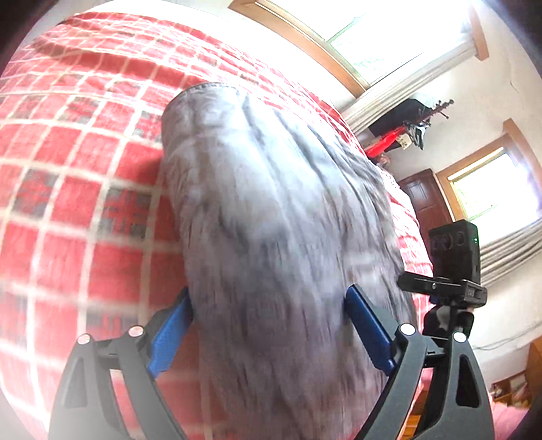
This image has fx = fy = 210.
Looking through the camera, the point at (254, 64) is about 388 millimeters away.
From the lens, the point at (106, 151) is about 134 millimeters away.
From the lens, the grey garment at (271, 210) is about 103 millimeters away.
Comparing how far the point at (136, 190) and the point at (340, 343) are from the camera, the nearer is the point at (340, 343).
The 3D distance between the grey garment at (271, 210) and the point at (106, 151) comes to 164 millimeters.
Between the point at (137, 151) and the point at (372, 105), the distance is 2095 millimeters.
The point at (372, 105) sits 1552 millimeters from the camera.
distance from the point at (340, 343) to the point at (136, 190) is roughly 184 millimeters
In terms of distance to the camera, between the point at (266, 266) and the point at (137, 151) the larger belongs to the point at (137, 151).
